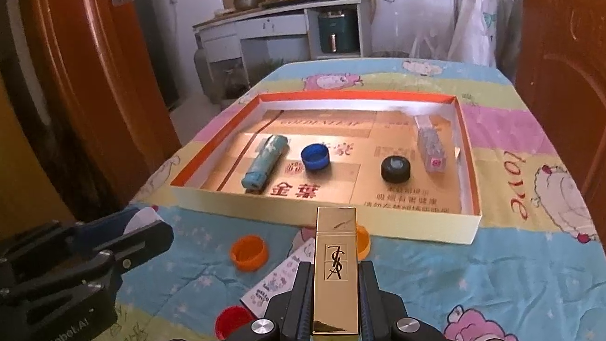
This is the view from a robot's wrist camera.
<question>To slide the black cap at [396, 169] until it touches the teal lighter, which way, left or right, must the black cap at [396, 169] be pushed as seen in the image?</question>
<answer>Left.</answer>
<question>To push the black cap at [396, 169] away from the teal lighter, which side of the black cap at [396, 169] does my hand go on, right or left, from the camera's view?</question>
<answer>Left.</answer>
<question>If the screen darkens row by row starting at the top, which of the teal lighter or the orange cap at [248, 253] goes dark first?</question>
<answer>The teal lighter.</answer>
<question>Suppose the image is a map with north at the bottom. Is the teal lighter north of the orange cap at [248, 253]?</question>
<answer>No.</answer>
